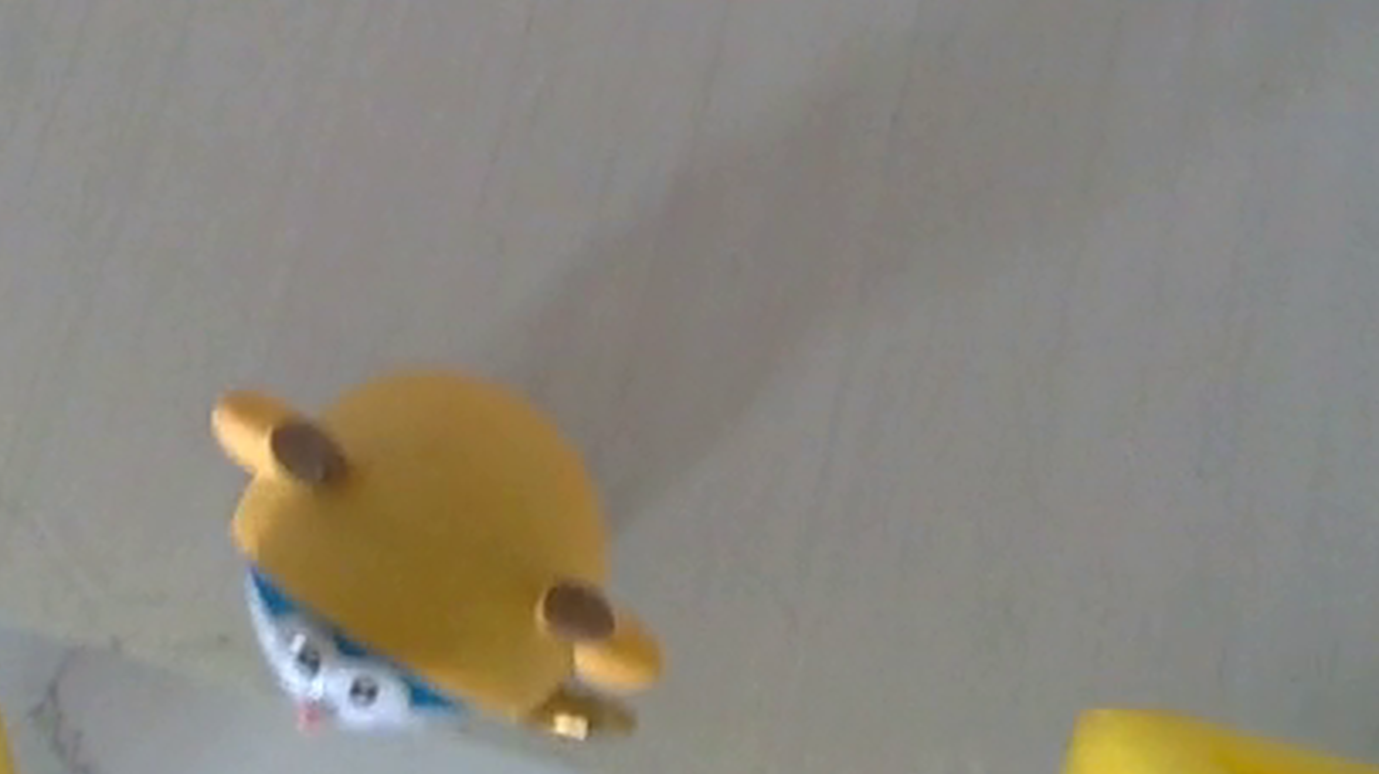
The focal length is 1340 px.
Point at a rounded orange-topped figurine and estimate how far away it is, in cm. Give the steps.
Pixel: (419, 521)
Edges: (245, 586), (605, 541)
Size in pixels = √((605 − 245)² + (586 − 541)²) = 363 px
Real size ≈ 2.8 cm
Depth = focal length × real size ÷ size in pixels = 1340 × 2.8 ÷ 363 = 10.3 cm
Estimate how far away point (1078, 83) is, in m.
0.150
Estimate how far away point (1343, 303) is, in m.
0.146
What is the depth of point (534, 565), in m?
0.098
